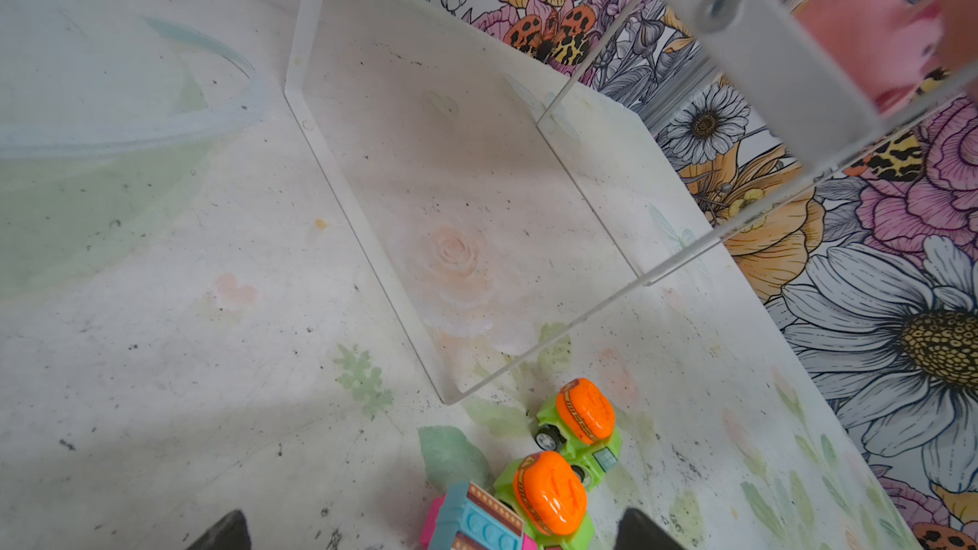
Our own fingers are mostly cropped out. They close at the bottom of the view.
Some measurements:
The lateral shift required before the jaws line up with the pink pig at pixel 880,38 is 9 cm right.
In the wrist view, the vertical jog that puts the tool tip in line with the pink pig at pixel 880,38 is 10 cm up.
